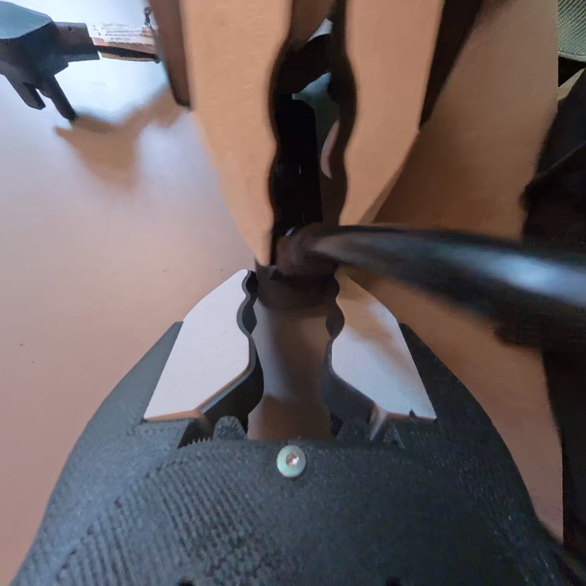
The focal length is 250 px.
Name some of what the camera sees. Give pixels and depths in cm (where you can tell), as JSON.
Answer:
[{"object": "table", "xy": [95, 222], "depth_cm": 15.2}, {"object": "white printed card", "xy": [123, 34], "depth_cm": 13.7}, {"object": "cord", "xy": [444, 269]}]

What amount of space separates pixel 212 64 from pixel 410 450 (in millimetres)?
109

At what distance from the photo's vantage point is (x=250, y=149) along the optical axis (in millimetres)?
76

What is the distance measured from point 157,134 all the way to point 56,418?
0.595 ft

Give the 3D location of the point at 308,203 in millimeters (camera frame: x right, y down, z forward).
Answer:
(9, -52, 141)

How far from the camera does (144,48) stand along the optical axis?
14.0 centimetres

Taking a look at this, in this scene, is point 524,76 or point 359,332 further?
point 524,76

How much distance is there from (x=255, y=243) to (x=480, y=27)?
246mm

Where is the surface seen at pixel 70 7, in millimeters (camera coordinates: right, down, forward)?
(-146, -188, 162)

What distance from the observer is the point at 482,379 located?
0.517 feet

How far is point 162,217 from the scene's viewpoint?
0.507ft

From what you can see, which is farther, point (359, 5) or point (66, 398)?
point (66, 398)

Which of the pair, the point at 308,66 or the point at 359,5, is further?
the point at 308,66

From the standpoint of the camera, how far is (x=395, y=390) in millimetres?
68

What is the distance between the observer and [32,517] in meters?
0.14

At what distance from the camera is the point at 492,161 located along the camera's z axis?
171mm

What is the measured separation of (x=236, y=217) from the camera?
9.0 cm

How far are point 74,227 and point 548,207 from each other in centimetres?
29.3
